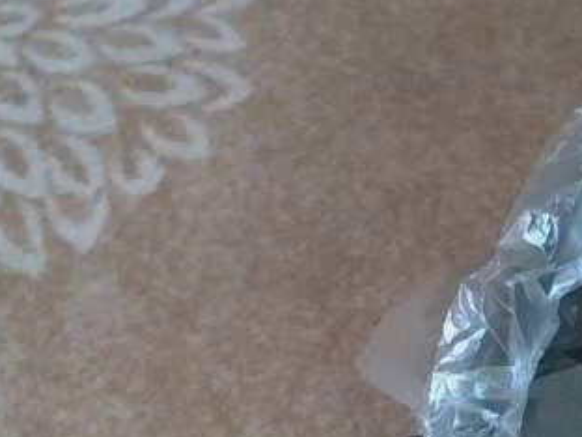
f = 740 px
**In this picture, how far from the camera is the surface at (540, 103)? Answer in a sentence.**
Its depth is about 54.7 centimeters.

**Report the point-to-point distance between the surface at (165, 118) and the surface at (19, 359). Tell me briefly.**
Just about 19.3 centimeters.

**Compute the depth of the surface at (165, 118) in camera coordinates. Tell me briefly.**
55.9 centimeters from the camera.

**Can you estimate how far the surface at (349, 140) is from the surface at (278, 206)? Answer in a sentence.**
My estimate is 7.3 centimeters.

**How far do you reckon the surface at (53, 219) is from the surface at (340, 335)? Tell me briefly.**
~20.9 centimeters

